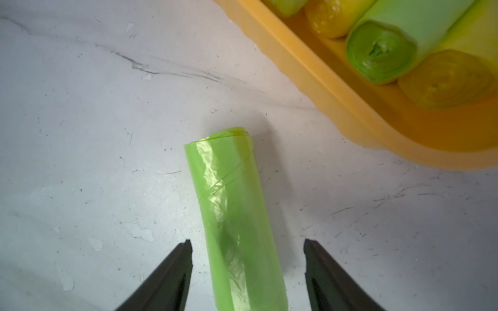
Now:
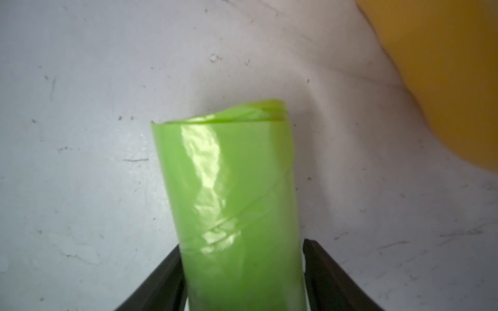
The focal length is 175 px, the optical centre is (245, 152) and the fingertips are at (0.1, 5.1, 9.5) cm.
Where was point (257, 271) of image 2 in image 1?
[234, 206]
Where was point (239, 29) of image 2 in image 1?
[225, 93]
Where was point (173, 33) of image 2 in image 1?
[190, 101]
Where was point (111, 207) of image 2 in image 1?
[160, 203]
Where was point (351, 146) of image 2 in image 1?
[298, 148]
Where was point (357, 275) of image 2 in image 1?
[321, 235]
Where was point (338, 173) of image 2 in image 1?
[294, 165]
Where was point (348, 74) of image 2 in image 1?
[288, 107]
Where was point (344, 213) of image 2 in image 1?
[303, 192]
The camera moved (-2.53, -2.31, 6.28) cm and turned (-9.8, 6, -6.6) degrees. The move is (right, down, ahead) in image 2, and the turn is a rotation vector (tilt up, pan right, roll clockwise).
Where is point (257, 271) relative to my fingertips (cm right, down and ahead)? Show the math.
In image 1: (234, 206)
Lens distortion: small
Corrected for the turn = (234, 206) rotated by (9.8, -6, 6.6) degrees = (212, 173)
Shift in y = 173 − 271 = -98 px
Pixels from centre = 173 − 152 = 21 px
Depth = (focal length × move down − pixels from centre × move ahead) ÷ shift = (175 × (-2.31) − 21 × 6.28) ÷ (-98) = (-404.25 − 131.88) ÷ (-98) = -536.13 ÷ (-98) = 5.5 cm
Right of the camera ≈ 0.4 cm
Down from the camera ≈ 3.5 cm
From the fingertips = (right, down, depth) − fingertips = (0.4, 3.5, 5.5) − (0.1, 5.1, 9.5) = (0.3, -1.6, -4.0) cm
Between the fingers? no
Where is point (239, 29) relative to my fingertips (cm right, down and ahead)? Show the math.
In image 1: (225, 93)
Lens distortion: small
Corrected for the turn = (225, 93) rotated by (9.8, -6, 6.6) degrees = (213, 53)
Shift in x = 213 − 239 = -26 px
Pixels from centre = 213 − 245 = -32 px
Depth = (focal length × move right − pixels from centre × move ahead) ÷ shift = (175 × (-2.53) − (-32) × 6.28) ÷ (-26) = (-442.75 − (-200.96)) ÷ (-26) = -241.79 ÷ (-26) = 9.3 cm
Right of the camera ≈ -0.3 cm
Down from the camera ≈ -6.1 cm
From the fingertips = (right, down, depth) − fingertips = (-0.3, -6.1, 9.3) − (0.1, 5.1, 9.5) = (-0.4, -11.2, -0.2) cm
Between the fingers? no
